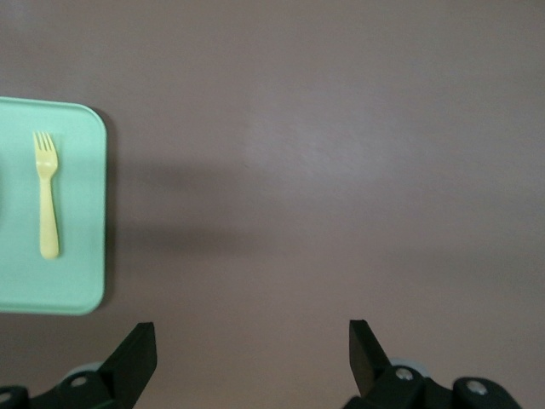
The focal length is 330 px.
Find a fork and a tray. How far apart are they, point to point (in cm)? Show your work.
Fork: pixel (47, 192), depth ≈ 40.6 cm
Tray: pixel (81, 265), depth ≈ 42.3 cm
Difference in the image plane ≈ 10.0 cm
Depth difference = 42.3 − 40.6 = 1.7 cm
Straight-line distance = √(difference in the image plane² + depth difference²) = √(10.0² + 1.7²) = 10.1 cm
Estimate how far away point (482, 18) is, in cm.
41.7
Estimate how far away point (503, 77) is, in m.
0.428
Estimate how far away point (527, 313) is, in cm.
47.5
